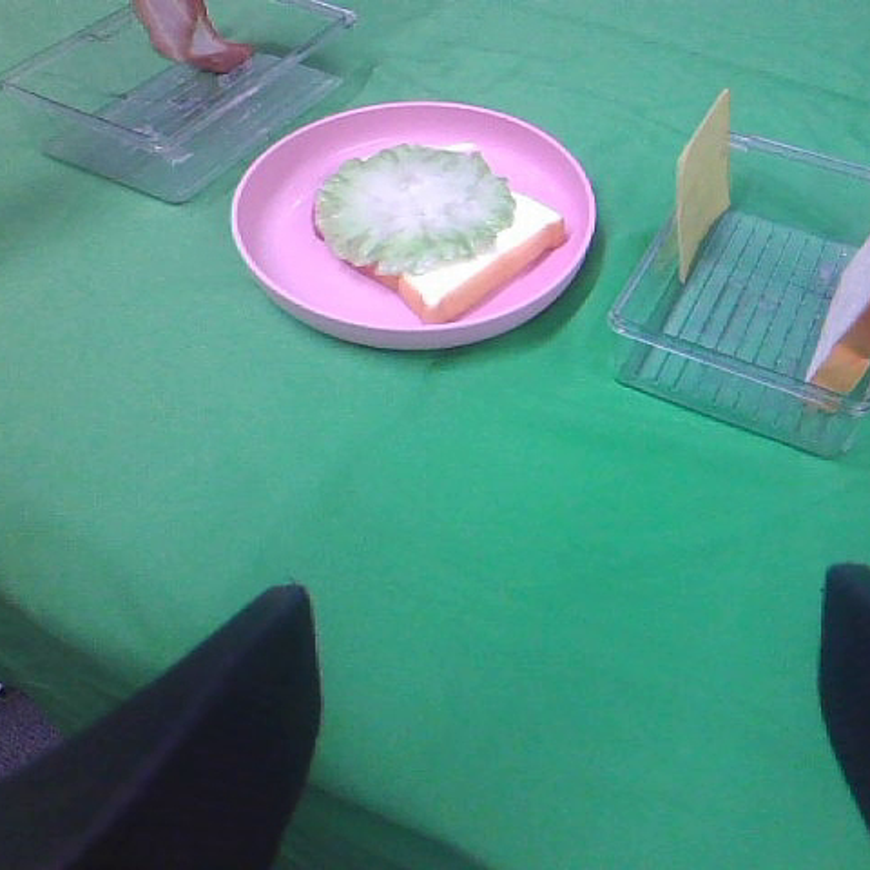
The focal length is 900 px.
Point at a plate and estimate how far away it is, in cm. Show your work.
Pixel: (348, 307)
Edge pixels: (232, 225), (593, 225)
Size in pixels = 593 − 232 = 361 px
Physical size ≈ 20.0 cm
Depth = focal length × physical size / size in pixels = 900 × 20.0 / 361 = 49.9 cm
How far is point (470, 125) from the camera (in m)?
0.589
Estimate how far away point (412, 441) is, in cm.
44.5
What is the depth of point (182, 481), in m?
0.424
